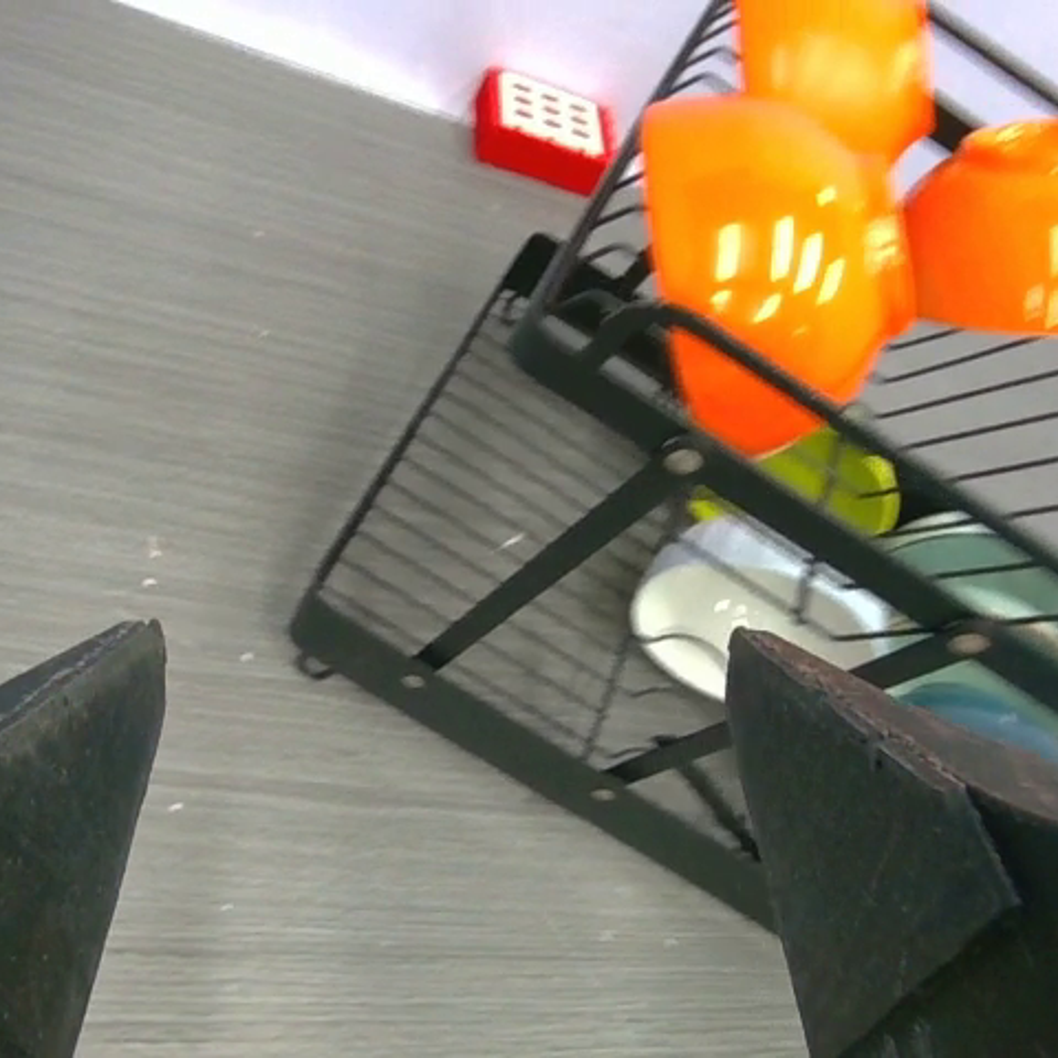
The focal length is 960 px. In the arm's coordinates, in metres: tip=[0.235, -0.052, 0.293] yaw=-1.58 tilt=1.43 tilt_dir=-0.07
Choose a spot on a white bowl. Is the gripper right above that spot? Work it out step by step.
White bowl: at (721, 583)
Going straight down, the gripper lands at: (173, 927)
Offset right in the image: about 0.233 m
Offset up in the image: about 0.164 m
Image right, in the arm's axes = (cos(yaw), sin(yaw)) = (cos(-1.58), sin(-1.58)) = (-0.009, -1.000)
Image up, in the arm's axes = (-sin(yaw), cos(yaw)) = (1.000, -0.009)
Move = offset right * image right + offset up * image up = 0.233 * (-0.009, -1.000) + 0.164 * (1.000, -0.009) = (0.162, -0.234) m
Goal = tip + move = (0.235, -0.052) + (0.162, -0.234) = (0.397, -0.286) m
Length of the move = sqrt(0.162^2 + (-0.234)^2) = 0.285 m
Lined up (within 0.02 m)? 0.285 >= 0.02, so no
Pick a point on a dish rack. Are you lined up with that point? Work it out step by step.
Dish rack: at (519, 512)
Going straight down, the gripper lands at: (173, 927)
Offset right in the image: about 0.153 m
Offset up in the image: about 0.222 m
Image right, in the arm's axes = (cos(yaw), sin(yaw)) = (cos(-1.58), sin(-1.58)) = (-0.009, -1.000)
Image up, in the arm's axes = (-sin(yaw), cos(yaw)) = (1.000, -0.009)
Move = offset right * image right + offset up * image up = 0.153 * (-0.009, -1.000) + 0.222 * (1.000, -0.009) = (0.221, -0.155) m
Goal = tip + move = (0.235, -0.052) + (0.221, -0.155) = (0.456, -0.207) m
Length of the move = sqrt(0.221^2 + (-0.155)^2) = 0.270 m
Lined up (within 0.02 m)? 0.270 >= 0.02, so no
